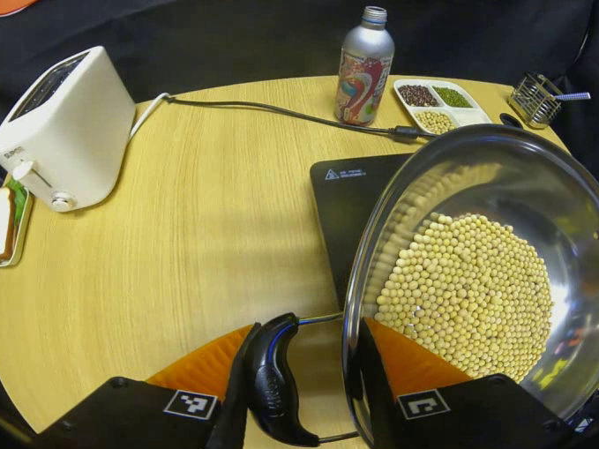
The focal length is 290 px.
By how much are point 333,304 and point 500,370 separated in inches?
5.93

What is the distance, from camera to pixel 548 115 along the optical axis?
31.8 centimetres

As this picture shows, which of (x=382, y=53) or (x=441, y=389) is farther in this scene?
(x=382, y=53)

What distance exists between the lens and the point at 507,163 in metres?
0.152

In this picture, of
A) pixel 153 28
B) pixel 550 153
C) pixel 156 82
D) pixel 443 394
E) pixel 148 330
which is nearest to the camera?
pixel 443 394

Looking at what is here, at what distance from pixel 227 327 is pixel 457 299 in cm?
17.3

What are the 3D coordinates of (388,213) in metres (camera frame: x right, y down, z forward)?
(0.040, -0.005, 0.122)

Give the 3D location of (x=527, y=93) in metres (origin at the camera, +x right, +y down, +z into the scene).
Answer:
(0.402, -0.257, 0.324)

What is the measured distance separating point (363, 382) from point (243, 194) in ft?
0.753

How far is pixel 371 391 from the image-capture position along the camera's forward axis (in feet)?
0.270

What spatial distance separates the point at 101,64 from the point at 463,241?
40.4 centimetres

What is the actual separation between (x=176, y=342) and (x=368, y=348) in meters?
0.171

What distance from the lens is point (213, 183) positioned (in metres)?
0.284

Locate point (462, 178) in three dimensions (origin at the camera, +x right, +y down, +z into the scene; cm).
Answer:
(10.8, -3.4, 16.3)

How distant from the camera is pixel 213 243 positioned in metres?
0.251

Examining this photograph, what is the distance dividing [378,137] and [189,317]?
0.991 feet

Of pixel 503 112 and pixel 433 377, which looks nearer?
pixel 433 377

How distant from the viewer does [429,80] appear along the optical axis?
14.75 inches

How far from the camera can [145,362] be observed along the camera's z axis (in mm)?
187

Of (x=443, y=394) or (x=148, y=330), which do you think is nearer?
(x=443, y=394)

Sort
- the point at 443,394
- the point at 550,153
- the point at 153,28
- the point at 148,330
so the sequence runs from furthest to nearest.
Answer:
1. the point at 153,28
2. the point at 148,330
3. the point at 550,153
4. the point at 443,394

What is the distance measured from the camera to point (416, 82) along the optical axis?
371 millimetres

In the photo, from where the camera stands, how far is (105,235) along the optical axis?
0.240 metres
